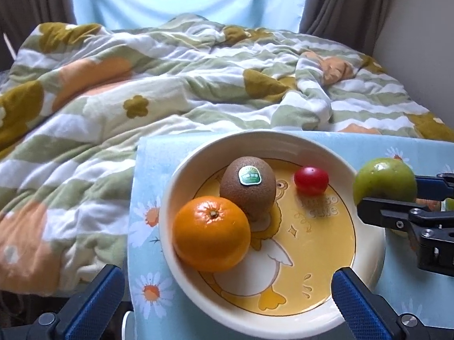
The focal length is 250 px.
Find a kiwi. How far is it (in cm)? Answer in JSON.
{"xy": [247, 182], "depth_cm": 20.1}
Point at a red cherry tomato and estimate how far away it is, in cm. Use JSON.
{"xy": [311, 181], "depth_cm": 22.7}
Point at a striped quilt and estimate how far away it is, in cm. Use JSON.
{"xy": [22, 199], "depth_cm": 41.8}
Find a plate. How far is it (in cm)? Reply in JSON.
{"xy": [276, 295], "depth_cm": 18.6}
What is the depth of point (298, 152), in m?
0.26
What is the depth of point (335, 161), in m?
0.24
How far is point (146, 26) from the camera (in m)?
1.07
